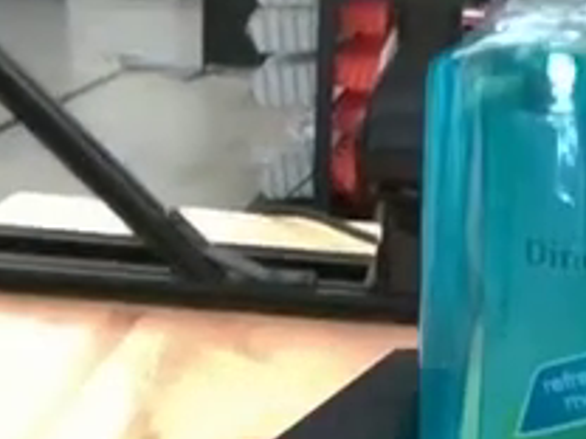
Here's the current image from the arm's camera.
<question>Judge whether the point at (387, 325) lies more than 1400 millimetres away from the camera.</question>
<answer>No.</answer>
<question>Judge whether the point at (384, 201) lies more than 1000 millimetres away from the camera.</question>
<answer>No.</answer>
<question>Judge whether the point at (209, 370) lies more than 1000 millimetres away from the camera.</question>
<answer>No.</answer>
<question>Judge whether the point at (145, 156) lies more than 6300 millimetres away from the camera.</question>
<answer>No.</answer>
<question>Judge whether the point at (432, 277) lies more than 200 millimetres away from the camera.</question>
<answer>No.</answer>
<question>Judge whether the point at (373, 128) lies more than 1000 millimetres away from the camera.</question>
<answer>No.</answer>
